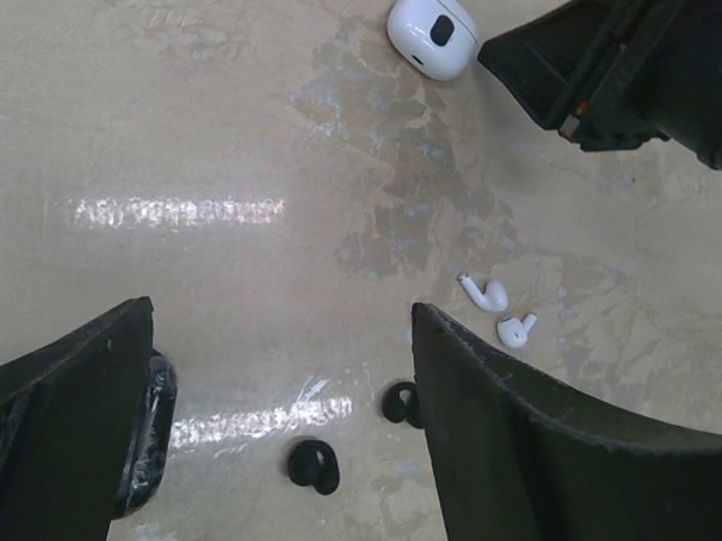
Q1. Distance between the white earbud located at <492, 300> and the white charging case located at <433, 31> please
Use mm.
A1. 155 millimetres

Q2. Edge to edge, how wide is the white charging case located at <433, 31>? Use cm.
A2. 5.2 centimetres

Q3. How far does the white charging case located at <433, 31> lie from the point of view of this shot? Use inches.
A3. 11.7 inches

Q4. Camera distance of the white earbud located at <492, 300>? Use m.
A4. 0.314 metres

